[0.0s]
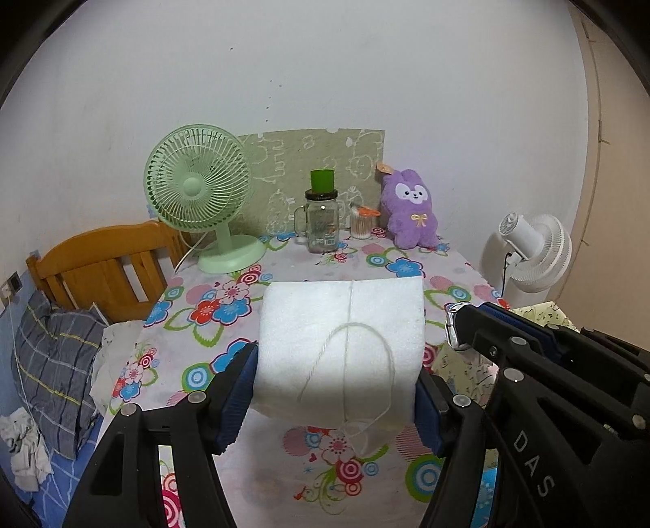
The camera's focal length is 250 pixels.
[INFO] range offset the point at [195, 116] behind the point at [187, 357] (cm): 13.5
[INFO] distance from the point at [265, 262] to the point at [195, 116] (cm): 42.9
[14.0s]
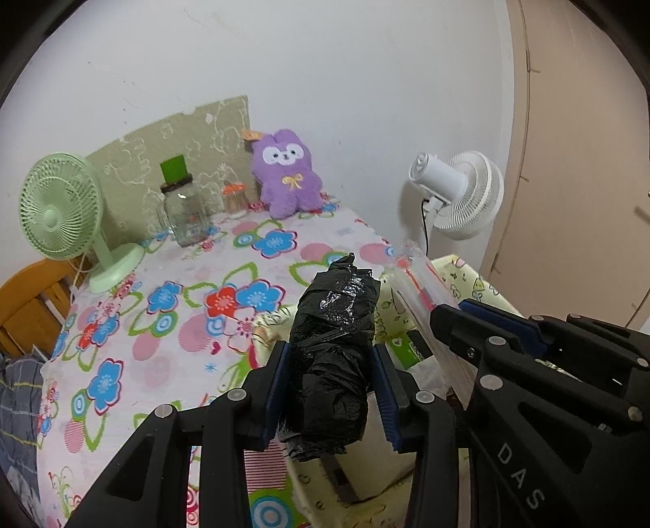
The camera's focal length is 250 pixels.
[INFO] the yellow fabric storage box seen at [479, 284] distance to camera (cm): 18.9
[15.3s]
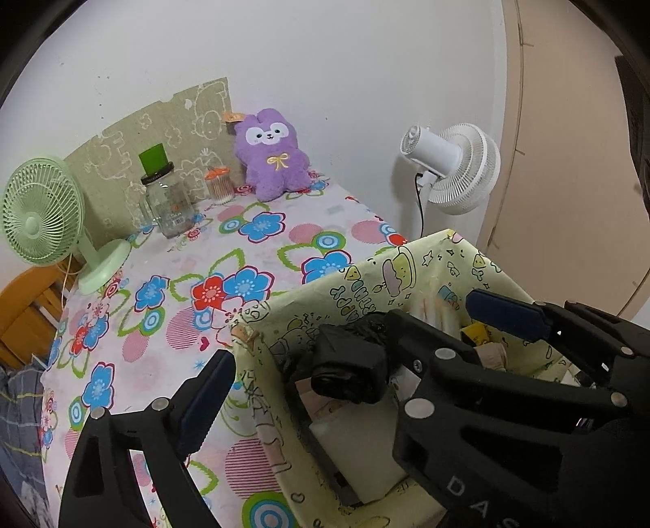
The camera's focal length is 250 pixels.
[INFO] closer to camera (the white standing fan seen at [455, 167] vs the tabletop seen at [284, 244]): tabletop
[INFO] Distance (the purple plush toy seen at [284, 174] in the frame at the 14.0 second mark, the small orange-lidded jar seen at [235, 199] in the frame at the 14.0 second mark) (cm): 12.5
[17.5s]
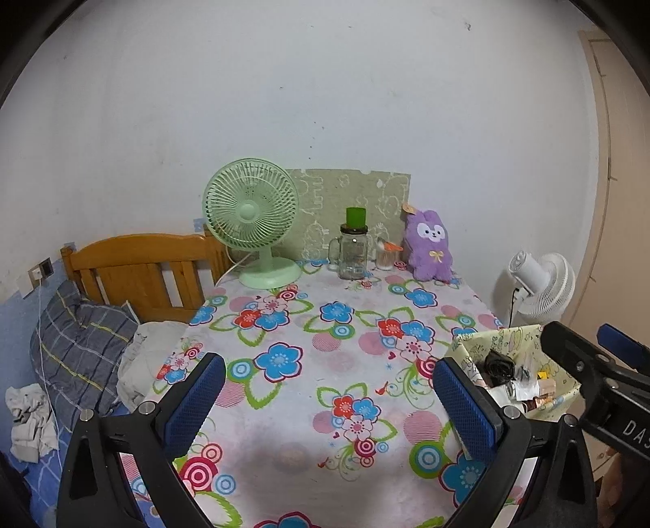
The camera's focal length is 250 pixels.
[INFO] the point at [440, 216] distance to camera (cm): 72.8
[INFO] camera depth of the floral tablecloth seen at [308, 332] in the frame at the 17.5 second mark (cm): 47.1
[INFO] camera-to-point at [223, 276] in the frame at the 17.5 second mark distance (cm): 70.5
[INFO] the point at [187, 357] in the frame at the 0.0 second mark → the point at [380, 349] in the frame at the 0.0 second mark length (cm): 33.8
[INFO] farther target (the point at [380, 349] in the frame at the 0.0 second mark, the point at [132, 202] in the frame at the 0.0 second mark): point at [132, 202] in the frame at the 0.0 second mark
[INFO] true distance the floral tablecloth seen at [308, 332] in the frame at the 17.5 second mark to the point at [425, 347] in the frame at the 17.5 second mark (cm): 22.1
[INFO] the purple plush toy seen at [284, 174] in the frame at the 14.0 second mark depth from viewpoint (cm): 47.5
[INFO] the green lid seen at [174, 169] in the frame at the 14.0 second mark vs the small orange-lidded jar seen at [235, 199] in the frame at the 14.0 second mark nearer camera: green lid
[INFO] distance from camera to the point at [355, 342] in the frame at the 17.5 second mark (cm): 44.5
